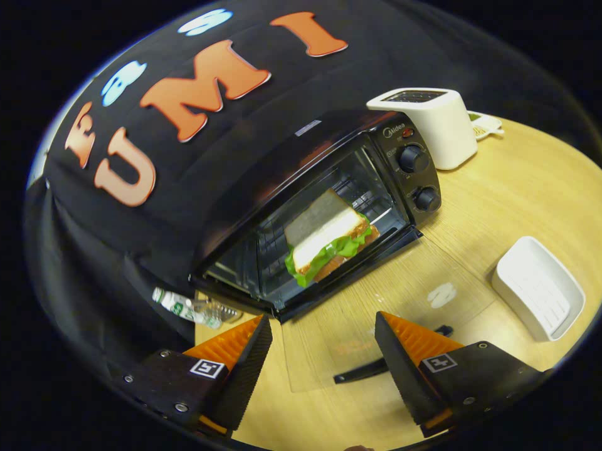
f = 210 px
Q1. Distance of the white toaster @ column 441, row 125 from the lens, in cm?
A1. 22

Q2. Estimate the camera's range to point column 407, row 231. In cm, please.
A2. 24

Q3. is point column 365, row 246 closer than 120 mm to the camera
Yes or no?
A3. no

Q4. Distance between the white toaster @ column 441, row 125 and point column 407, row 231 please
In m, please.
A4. 0.20

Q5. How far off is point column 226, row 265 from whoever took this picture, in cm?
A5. 25

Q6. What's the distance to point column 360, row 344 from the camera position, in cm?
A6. 21

